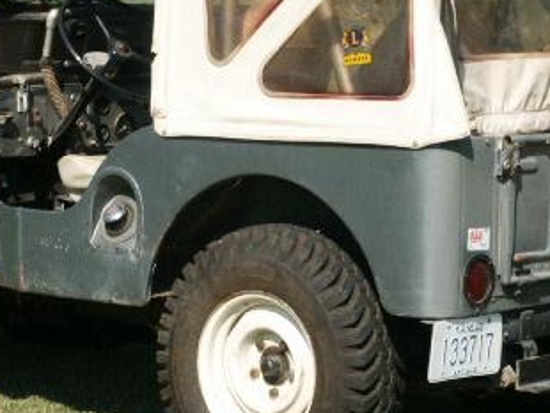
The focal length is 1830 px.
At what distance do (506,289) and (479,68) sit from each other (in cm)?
74

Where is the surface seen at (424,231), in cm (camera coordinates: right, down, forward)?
(47, 8, 574)

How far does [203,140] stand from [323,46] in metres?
0.56

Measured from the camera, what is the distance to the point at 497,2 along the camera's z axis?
6.25 meters

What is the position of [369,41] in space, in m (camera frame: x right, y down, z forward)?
(0.31, -0.53, 5.94)

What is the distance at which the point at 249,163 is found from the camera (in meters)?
6.17

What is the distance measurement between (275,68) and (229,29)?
0.26m

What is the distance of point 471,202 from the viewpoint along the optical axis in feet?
18.9

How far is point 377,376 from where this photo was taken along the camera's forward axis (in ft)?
19.3

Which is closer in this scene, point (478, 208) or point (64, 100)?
point (478, 208)

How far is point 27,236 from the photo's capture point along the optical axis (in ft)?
22.7

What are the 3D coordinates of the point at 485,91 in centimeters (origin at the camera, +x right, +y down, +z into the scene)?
(70, -38, 609)

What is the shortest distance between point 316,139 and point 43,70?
169 cm

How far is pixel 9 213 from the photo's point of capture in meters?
7.00

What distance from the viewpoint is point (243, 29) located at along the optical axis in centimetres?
625

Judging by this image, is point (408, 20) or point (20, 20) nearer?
point (408, 20)

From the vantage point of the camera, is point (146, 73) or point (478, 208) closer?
point (478, 208)

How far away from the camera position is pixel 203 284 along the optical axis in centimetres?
623

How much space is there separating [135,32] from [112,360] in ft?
6.35

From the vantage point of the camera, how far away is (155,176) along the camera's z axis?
6417 millimetres

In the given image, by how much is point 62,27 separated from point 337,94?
162 centimetres
